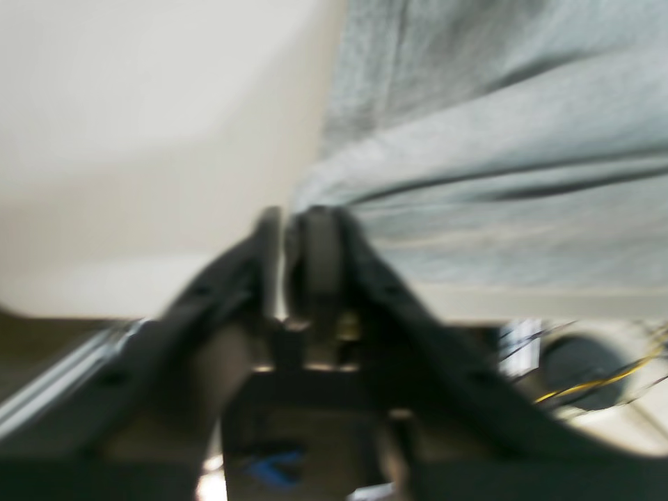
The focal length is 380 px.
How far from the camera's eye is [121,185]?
8.54 inches

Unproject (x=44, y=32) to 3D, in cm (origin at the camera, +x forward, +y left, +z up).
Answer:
(20.1, 16.5, 12.4)

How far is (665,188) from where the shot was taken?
185mm

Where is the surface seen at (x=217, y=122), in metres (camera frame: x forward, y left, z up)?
(0.204, 0.064, 0.071)

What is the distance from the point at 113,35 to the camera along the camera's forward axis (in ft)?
0.65

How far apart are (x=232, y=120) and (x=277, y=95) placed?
2.8cm

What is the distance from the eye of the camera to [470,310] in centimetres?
19.4

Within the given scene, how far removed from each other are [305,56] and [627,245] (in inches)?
6.99

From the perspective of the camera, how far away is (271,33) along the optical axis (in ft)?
0.63

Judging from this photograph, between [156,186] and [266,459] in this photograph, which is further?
[266,459]

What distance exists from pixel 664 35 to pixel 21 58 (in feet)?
1.07

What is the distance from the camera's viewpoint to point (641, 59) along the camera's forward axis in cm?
17.3

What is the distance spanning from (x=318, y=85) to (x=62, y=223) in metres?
0.18

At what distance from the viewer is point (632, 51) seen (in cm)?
17.4

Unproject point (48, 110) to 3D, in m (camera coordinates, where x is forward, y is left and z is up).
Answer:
(0.211, 0.170, 0.083)

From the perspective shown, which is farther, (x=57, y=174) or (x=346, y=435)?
(x=346, y=435)

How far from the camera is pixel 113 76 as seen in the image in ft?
0.67

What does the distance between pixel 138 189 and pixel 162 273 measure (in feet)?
0.17

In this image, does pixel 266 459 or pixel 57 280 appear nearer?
pixel 57 280

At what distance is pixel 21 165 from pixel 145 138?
0.09m

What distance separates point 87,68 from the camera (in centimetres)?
20.4
